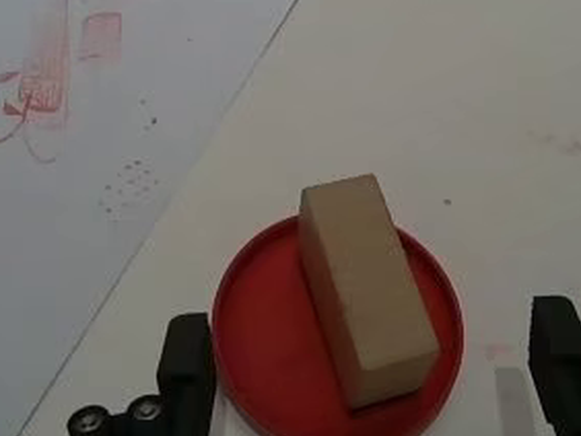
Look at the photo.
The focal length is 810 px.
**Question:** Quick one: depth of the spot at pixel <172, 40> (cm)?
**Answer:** 26.0 cm.

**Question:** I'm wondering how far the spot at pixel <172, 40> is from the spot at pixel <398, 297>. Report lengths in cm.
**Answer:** 11.8 cm.

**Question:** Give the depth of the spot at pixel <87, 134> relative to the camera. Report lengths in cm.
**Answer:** 24.6 cm.

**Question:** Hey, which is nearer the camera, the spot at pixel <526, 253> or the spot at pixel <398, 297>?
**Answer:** The spot at pixel <398, 297>.

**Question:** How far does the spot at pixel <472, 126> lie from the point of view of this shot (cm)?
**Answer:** 25.6 cm.

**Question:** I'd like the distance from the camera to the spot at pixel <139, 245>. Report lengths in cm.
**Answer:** 23.5 cm.

